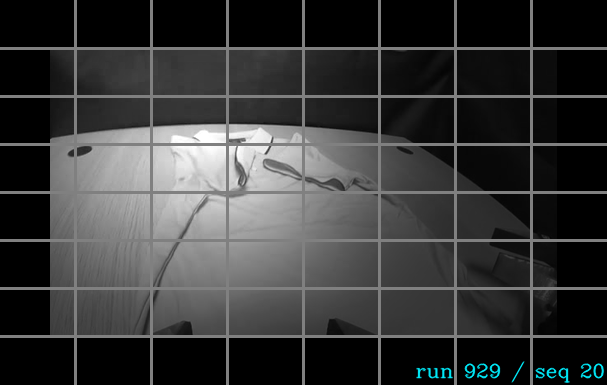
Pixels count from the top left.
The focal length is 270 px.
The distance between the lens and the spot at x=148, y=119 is 54 cm.
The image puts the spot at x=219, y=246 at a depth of 24 cm.
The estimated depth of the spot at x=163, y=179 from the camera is 34 cm.
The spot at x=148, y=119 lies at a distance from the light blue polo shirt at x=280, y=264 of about 54 cm.
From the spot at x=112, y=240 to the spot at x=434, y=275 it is 36 cm.
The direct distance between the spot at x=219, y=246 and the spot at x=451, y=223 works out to 37 cm.
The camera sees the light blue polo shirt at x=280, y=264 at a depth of 24 cm.
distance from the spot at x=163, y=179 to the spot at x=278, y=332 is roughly 28 cm
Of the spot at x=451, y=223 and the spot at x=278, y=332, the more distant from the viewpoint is the spot at x=451, y=223.
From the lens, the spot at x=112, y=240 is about 21 cm away.
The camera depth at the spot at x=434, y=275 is 27 cm.
